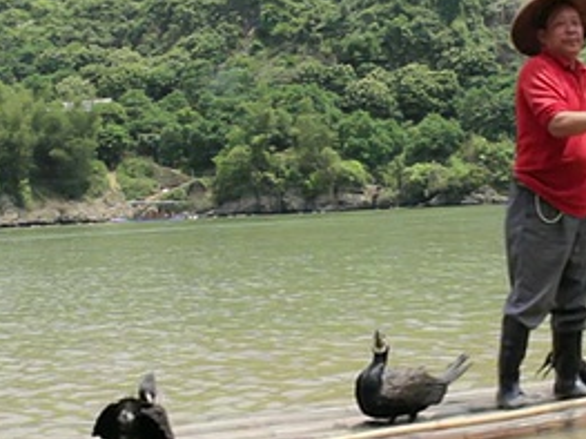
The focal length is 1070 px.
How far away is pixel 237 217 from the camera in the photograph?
70694 mm

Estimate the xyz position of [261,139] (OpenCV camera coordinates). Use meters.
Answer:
(-2.08, -5.46, 73.33)

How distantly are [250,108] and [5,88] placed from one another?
1873cm

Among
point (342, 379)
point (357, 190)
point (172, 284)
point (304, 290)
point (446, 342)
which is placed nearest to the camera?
point (342, 379)

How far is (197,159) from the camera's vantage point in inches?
3171

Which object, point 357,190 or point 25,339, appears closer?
point 25,339

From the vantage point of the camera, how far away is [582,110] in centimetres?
571

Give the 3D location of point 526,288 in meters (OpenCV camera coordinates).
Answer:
(1.26, 0.37, 5.66)

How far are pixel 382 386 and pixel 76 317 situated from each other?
32.8 ft

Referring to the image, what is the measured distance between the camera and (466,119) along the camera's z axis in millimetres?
78572

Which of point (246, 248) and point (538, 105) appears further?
point (246, 248)

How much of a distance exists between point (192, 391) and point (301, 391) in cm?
99

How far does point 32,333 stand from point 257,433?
8329 mm

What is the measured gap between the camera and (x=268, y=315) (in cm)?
1363

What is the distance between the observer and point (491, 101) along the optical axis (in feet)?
255

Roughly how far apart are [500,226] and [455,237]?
677 cm

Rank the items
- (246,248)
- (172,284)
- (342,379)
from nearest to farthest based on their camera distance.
(342,379)
(172,284)
(246,248)

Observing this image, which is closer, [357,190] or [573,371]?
[573,371]

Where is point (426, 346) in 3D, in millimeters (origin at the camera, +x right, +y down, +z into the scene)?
(1285, 1220, 10191)

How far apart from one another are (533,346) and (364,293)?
20.2ft

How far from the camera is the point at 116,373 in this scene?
9.79m

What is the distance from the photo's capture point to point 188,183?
7818 centimetres

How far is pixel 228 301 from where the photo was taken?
1580cm
